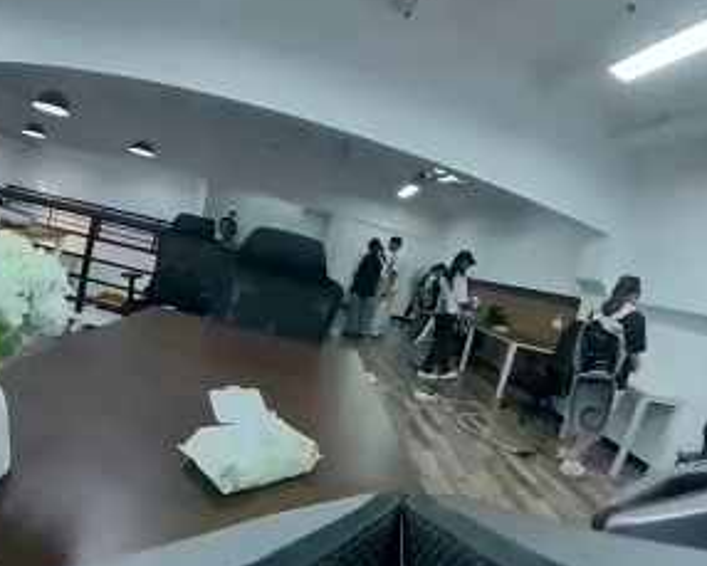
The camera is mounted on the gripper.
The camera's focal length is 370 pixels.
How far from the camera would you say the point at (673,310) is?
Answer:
2.54 m, roughly.
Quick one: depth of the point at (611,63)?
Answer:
Around 1.97 m.
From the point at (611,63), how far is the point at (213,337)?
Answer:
Straight line: 2.84 m.
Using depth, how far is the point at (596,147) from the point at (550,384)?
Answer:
Somewhere around 2.58 m.
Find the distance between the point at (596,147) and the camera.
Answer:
It's 3.31 m away.
